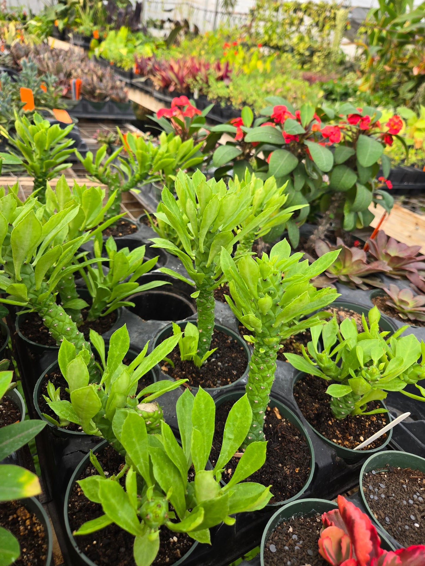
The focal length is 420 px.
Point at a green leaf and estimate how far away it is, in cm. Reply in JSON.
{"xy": [202, 428], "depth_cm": 30.8}
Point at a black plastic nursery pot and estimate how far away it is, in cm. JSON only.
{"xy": [294, 421], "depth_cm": 46.1}
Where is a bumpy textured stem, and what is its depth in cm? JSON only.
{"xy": [205, 300], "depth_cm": 44.3}
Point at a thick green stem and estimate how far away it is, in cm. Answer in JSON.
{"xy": [259, 386], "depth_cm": 38.1}
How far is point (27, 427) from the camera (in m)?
0.287
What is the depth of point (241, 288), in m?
0.364
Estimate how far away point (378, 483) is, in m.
0.422
